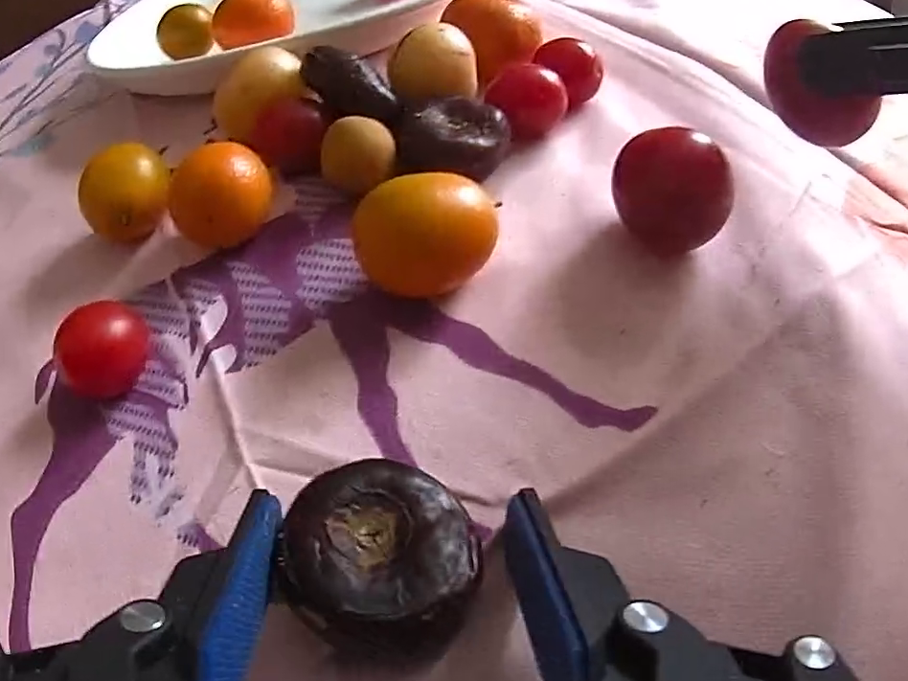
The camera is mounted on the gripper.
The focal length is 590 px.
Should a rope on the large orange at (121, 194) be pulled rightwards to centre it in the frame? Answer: Yes
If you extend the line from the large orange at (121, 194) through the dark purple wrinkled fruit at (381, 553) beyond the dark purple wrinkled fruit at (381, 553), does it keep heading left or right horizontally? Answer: Right
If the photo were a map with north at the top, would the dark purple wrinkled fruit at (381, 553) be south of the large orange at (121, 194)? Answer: Yes
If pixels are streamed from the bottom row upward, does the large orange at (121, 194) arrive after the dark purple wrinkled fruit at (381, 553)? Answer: Yes
